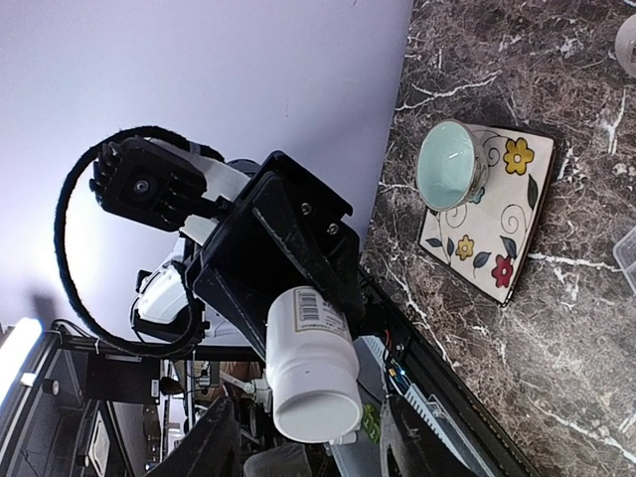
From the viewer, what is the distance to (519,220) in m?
0.349

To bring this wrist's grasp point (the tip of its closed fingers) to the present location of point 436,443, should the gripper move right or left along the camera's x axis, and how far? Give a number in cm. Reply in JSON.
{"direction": "right", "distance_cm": 2.9}

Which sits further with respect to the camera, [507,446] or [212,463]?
[507,446]

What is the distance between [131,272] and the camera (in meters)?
0.696

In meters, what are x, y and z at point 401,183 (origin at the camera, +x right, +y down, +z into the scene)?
(0.177, -0.106, 0.625)

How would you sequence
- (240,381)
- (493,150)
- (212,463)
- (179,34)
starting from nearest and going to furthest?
(212,463), (493,150), (179,34), (240,381)

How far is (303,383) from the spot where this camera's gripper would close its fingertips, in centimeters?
0.9

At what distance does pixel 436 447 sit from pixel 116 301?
812mm

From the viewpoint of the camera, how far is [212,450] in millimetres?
75

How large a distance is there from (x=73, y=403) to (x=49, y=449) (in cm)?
89.8

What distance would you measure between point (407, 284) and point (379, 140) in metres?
0.335

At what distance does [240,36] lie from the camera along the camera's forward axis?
1.915 ft

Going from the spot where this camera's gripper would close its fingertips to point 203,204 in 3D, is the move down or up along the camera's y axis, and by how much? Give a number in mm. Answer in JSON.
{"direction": "up", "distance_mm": 71}

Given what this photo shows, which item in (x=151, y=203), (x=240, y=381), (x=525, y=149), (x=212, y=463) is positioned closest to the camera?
(x=212, y=463)

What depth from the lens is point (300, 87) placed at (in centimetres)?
65.2

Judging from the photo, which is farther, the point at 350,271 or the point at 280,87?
the point at 280,87

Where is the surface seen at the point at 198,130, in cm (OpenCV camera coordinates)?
(-22.1, -21.7, 63.4)

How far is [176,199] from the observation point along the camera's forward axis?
0.156m

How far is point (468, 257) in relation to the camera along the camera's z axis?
1.410 feet

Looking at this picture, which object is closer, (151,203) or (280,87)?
(151,203)

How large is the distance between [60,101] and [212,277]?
0.650m

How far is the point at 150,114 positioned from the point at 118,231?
0.836 feet

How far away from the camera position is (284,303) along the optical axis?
0.447ft

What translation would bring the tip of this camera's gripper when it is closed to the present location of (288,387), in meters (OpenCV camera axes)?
(-0.007, -0.007, 0.005)

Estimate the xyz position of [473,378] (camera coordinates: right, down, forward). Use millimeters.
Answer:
(225, 189, 403)

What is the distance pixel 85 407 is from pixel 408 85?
513.8 centimetres

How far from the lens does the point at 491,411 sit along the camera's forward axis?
1.181 feet
